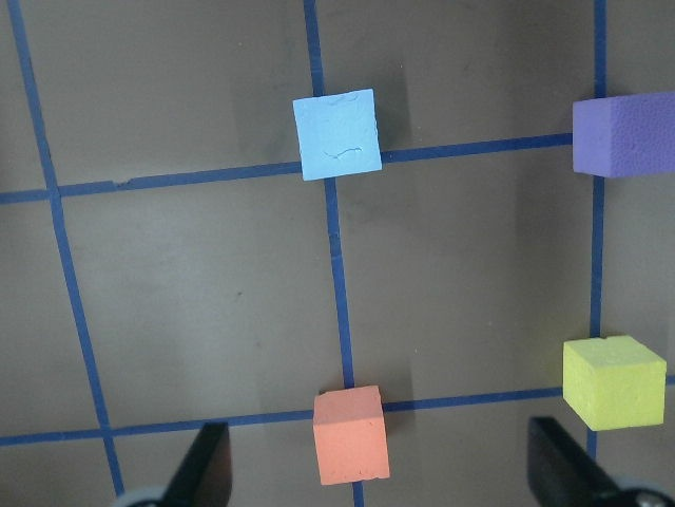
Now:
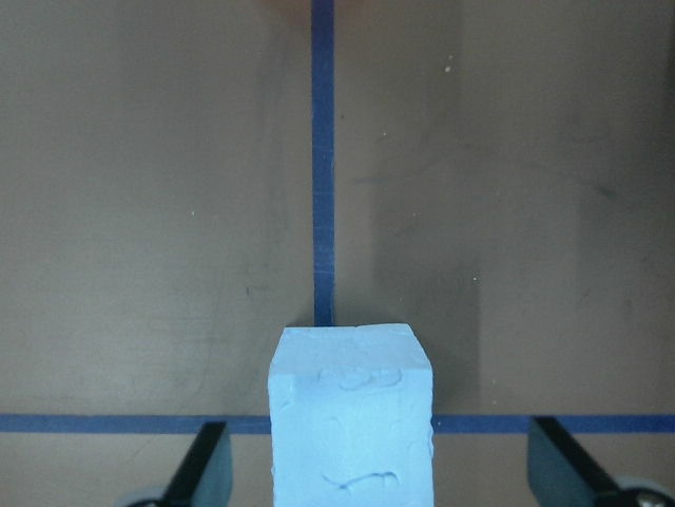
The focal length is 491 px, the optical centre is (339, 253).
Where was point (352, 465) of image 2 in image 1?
[338, 145]
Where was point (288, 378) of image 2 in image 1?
[302, 101]
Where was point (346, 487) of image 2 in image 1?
[337, 157]
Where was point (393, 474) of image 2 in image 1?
[359, 148]
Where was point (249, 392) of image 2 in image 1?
[282, 148]
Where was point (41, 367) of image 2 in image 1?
[163, 145]
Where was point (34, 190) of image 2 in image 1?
[150, 40]
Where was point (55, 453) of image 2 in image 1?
[175, 198]
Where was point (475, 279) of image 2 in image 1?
[401, 66]
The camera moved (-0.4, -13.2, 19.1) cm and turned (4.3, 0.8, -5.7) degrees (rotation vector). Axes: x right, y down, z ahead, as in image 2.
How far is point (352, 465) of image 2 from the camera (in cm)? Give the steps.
Match in image 1: (338, 145)
Lens distortion: small
Without the rotation = (338, 145) rotated by (-4.3, -0.8, 5.7) degrees = (340, 183)
Disparity in y = 183 - 465 = -282 px
Pixels from centre = 183 - 253 = -70 px
Depth = (focal length × move down - pixels from centre × move ahead) / disparity = (491 × (-13.2) - (-70) × 19.1) / (-282) = (-6481.2 - (-1337)) / (-282) = -5144.2 / (-282) = 18.2 cm
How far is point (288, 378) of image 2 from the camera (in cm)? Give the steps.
Match in image 1: (302, 101)
Lens distortion: small
Without the rotation = (302, 101) rotated by (-4.3, -0.8, 5.7) degrees = (309, 137)
Disparity in y = 137 - 378 = -241 px
Pixels from centre = 137 - 253 = -116 px
Depth = (focal length × move down - pixels from centre × move ahead) / disparity = (491 × (-13.2) - (-116) × 19.1) / (-241) = (-6481.2 - (-2215.6)) / (-241) = -4265.6 / (-241) = 17.7 cm
